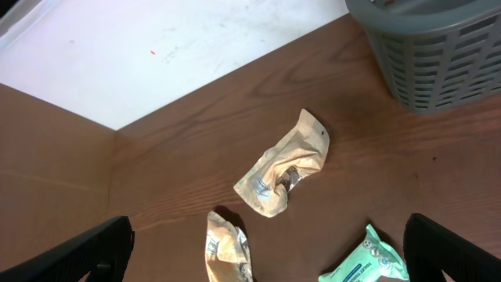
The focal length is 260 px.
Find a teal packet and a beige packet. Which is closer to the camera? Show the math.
Teal packet: pixel (373, 262), depth ~ 35.5 cm
Beige packet: pixel (291, 160), depth ~ 45.9 cm
Comparison: 35.5 < 45.9
Closer: teal packet
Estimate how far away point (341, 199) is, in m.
0.448
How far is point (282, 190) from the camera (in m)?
0.463
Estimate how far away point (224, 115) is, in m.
0.648
